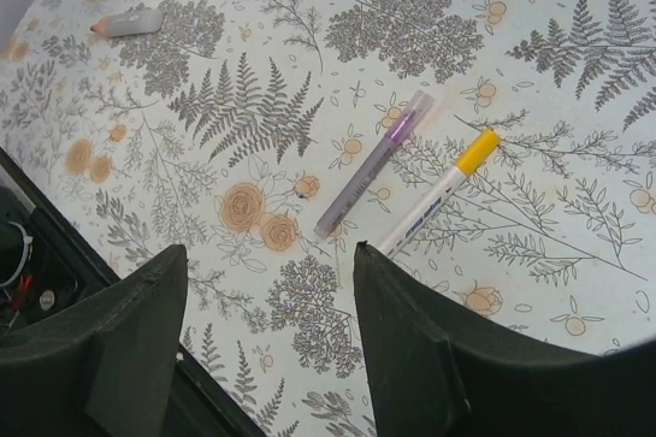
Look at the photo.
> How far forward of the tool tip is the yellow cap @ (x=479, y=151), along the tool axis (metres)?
0.126
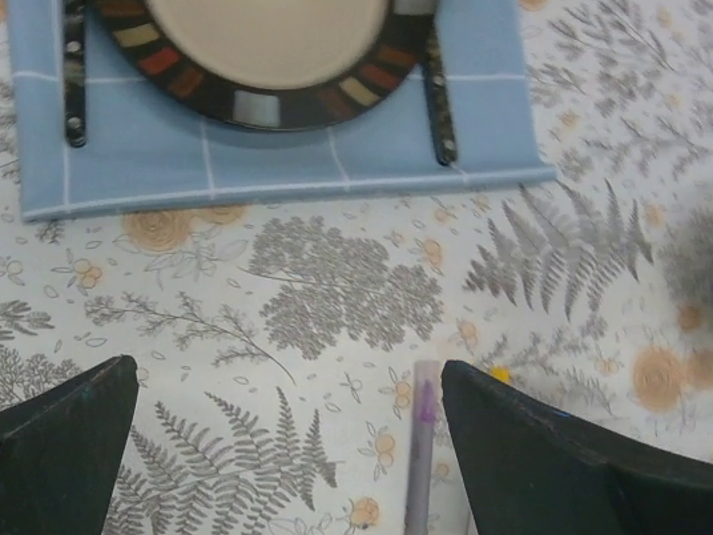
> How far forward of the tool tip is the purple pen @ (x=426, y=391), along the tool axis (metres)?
0.090
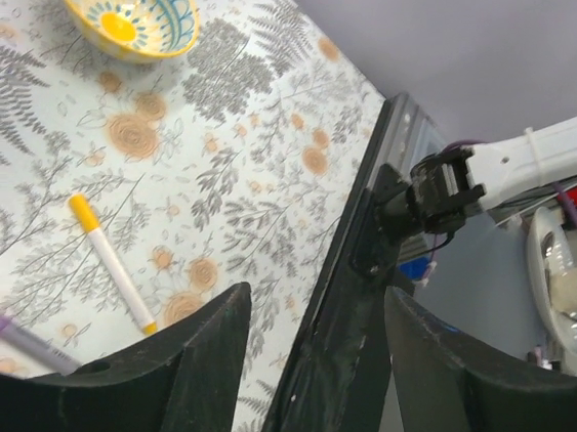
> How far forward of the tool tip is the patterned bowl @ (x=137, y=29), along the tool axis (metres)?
0.332
